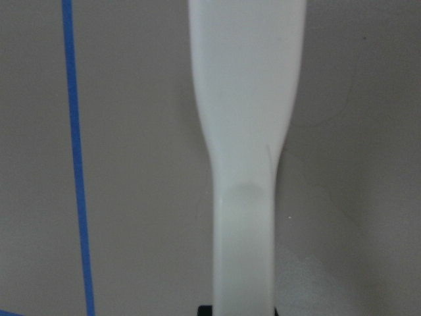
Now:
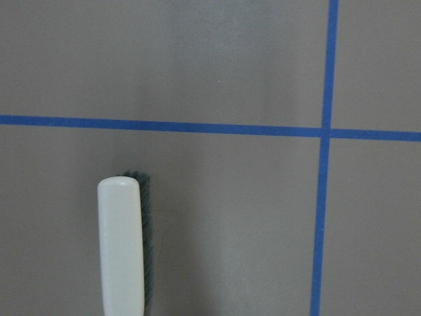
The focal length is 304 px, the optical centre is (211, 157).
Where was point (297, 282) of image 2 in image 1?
out of view
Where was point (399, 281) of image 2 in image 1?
out of view
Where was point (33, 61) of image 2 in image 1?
out of view
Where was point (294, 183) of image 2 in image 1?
out of view
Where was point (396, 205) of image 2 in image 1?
out of view
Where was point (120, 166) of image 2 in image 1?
out of view
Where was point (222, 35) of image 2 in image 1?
out of view
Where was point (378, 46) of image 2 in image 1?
out of view
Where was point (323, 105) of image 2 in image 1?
out of view
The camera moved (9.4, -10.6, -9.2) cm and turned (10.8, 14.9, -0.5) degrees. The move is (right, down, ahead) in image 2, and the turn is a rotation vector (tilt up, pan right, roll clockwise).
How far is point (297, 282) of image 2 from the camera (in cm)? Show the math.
Same point in image 1: out of view, so can't triangulate
Estimated depth: about 32.8 cm
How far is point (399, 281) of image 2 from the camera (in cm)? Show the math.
Same point in image 1: out of view, so can't triangulate
Estimated depth: about 32.8 cm
